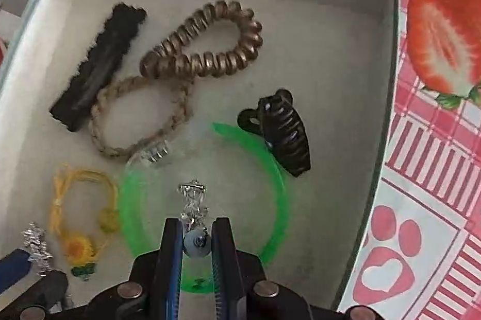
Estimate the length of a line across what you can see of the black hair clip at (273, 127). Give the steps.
Physical size ≈ 3.6 cm
Edge pixels: (259, 99), (298, 175)
Size in pixels = √((298 − 259)² + (175 − 99)²) = 85 px
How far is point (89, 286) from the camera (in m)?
0.159
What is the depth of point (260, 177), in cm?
13.7
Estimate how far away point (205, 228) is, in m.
0.128
